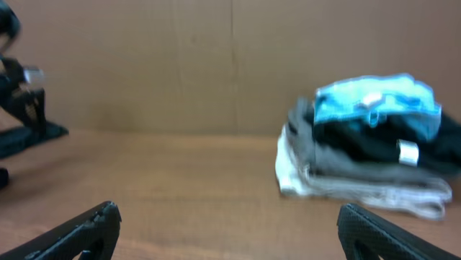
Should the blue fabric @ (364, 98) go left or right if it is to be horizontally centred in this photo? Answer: Left.
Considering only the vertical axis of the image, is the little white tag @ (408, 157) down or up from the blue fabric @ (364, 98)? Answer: Down.
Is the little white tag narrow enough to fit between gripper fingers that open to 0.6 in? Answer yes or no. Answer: No.
